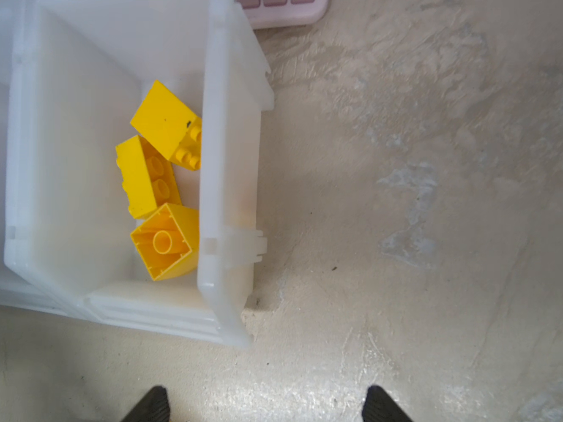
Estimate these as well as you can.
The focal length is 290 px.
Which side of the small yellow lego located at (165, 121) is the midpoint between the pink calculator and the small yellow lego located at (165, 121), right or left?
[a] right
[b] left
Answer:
a
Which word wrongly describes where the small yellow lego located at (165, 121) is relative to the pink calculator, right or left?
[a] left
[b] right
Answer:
b
